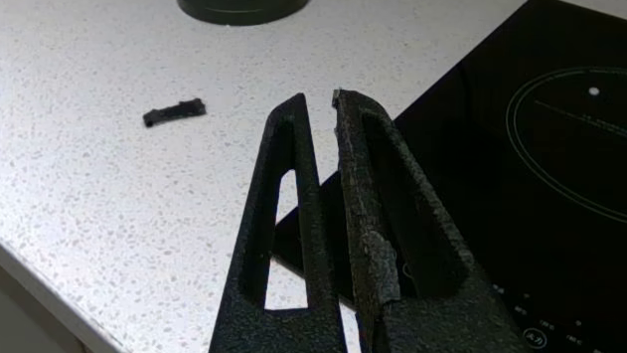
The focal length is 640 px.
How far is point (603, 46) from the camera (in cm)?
57.2
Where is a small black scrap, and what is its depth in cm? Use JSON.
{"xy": [188, 109], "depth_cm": 51.9}
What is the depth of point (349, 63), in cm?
57.1
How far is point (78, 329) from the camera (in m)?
0.387
